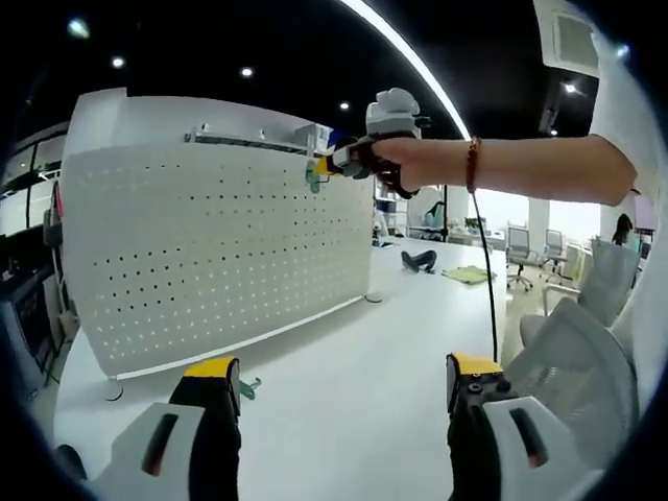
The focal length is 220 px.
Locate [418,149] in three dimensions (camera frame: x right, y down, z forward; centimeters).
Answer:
(9.0, -12.1, 22.2)

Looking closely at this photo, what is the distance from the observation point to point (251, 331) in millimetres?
397

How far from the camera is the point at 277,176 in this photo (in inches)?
15.28

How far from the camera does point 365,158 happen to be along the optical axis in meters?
0.283

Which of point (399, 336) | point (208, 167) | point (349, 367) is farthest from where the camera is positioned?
point (399, 336)

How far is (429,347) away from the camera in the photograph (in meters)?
0.394

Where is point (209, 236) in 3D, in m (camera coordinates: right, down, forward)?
(-0.211, -0.031, 0.314)

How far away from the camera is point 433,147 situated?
210 mm

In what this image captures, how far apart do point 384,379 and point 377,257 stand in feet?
3.139

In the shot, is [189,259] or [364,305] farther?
[364,305]

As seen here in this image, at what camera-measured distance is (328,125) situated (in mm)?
3663

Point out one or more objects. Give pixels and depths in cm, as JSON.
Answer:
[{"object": "bench", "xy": [354, 355], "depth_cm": 38.0}]

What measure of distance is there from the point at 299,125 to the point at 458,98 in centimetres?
269.2

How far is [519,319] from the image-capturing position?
175.3 centimetres

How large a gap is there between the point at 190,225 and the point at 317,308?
1.138ft

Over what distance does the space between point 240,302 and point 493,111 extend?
443.9cm

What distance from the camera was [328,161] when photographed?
1.044 ft

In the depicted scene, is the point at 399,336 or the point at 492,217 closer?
the point at 399,336
